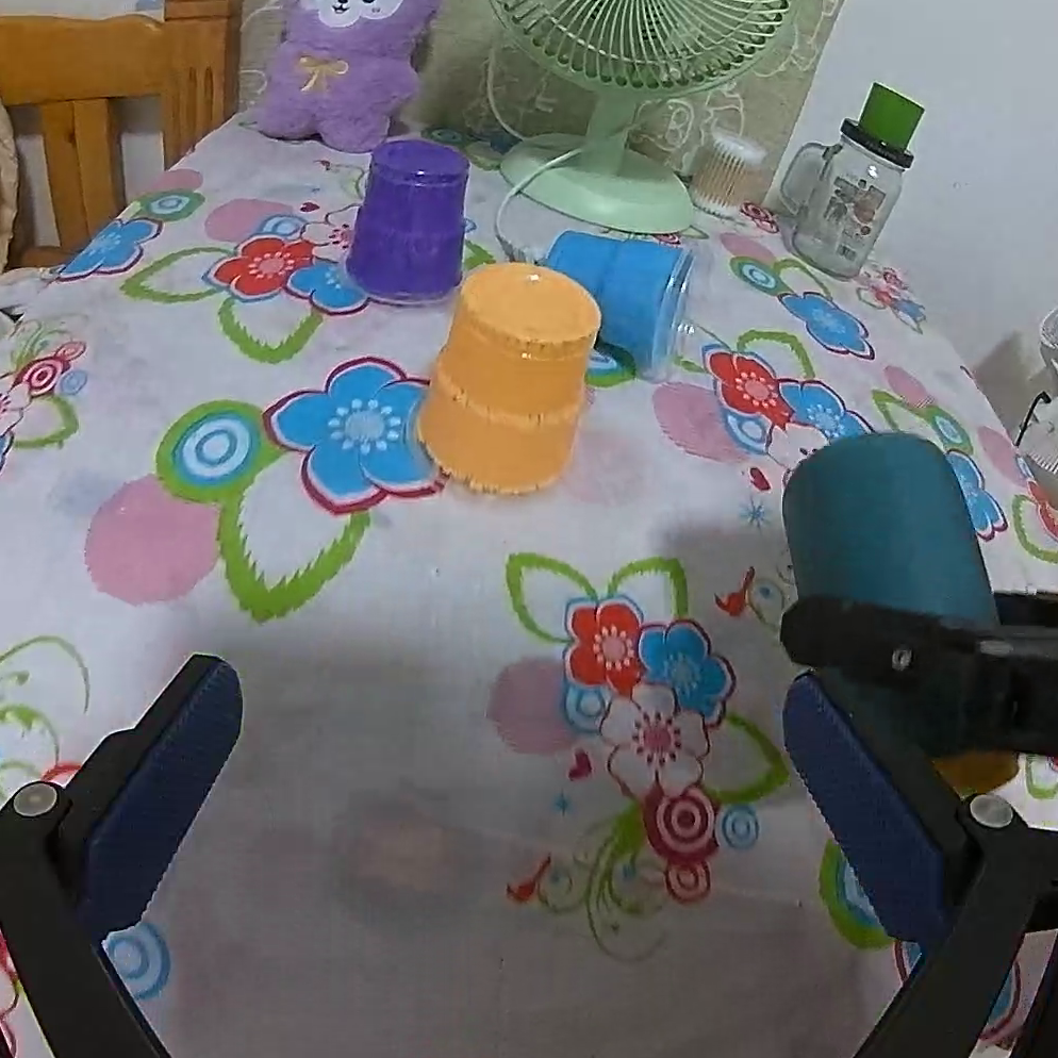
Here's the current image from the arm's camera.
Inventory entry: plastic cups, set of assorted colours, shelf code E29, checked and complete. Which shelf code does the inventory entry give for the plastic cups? The shelf code given for the plastic cups is E29.
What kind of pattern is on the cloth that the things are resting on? A colourful floral pattern
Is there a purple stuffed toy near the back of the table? Yes, a purple stuffed toy sits near the back of the table.
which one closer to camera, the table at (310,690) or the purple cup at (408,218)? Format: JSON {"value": "table"}
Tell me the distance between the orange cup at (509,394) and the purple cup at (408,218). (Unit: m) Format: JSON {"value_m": 0.143}
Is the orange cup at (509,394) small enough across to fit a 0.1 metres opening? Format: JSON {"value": true}
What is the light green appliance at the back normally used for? Blowing air to cool people
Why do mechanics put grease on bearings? Grease reduces friction and wear between the moving parts.
